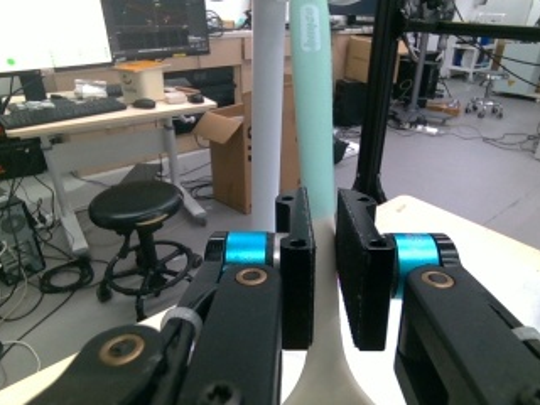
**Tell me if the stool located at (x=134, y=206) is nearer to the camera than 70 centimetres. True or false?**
False.

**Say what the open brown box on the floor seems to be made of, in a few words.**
Corrugated cardboard

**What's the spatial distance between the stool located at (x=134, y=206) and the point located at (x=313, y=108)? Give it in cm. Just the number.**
122

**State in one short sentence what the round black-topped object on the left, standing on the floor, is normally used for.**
It is normally used for sitting on.

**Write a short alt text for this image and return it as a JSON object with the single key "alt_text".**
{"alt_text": "View from a black robot gripper holding a pale utensil with a mint green handle, with a cluttered lab in the background."}

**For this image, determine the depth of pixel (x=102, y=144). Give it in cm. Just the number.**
190

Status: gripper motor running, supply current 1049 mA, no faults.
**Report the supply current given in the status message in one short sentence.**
The supply current is 1049 mA.

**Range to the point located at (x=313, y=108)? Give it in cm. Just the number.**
12

